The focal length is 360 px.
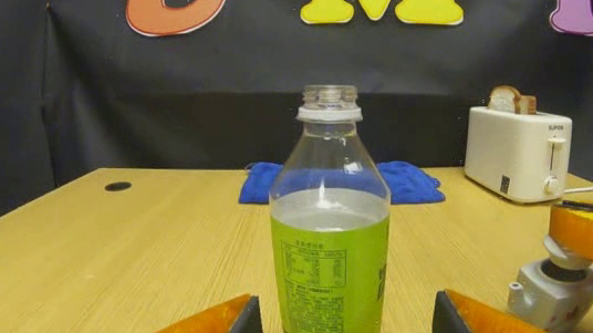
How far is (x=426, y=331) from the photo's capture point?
0.760 ft

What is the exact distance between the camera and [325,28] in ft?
2.236

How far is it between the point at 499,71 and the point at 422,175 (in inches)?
13.08

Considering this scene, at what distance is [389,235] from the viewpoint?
1.384 ft

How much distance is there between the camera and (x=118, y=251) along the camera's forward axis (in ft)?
1.224

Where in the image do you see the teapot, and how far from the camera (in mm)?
[550,295], 177 mm

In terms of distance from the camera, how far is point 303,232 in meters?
0.148

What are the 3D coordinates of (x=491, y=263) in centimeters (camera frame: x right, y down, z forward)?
(20.5, 12.0, 32.2)

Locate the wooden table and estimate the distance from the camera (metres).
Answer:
(102,263), 0.341 metres

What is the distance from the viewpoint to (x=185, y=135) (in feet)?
2.489

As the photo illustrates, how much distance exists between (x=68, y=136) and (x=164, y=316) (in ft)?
2.438

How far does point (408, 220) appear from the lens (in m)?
0.464

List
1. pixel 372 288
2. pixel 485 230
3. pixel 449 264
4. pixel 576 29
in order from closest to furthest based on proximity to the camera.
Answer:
pixel 372 288 < pixel 449 264 < pixel 485 230 < pixel 576 29

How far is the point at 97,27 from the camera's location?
2.346ft

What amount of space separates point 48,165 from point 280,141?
2.070 ft

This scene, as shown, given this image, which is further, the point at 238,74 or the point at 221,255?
the point at 238,74

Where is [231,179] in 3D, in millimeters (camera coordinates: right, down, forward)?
(-130, 30, 697)

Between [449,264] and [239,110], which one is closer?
[449,264]

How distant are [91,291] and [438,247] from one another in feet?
1.251

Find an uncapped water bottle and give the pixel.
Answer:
(329, 251)
